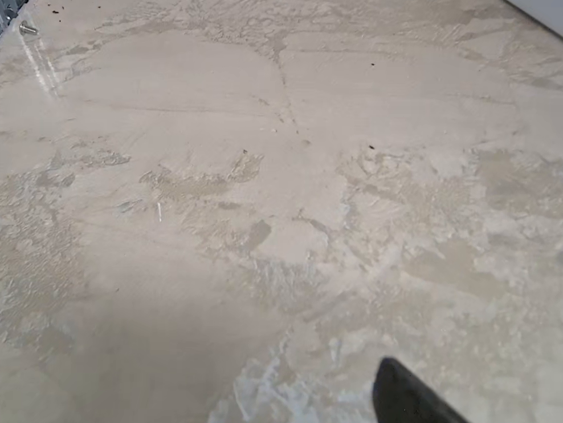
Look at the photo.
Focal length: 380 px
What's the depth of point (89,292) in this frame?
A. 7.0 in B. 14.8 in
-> A.
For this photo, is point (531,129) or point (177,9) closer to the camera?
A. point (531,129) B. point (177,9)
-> A.
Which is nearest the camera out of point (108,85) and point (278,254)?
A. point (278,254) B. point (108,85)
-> A.
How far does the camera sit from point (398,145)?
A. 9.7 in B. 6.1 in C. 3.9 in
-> A.
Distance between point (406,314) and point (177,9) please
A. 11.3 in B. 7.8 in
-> A.
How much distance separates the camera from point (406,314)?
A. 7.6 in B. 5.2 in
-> A.
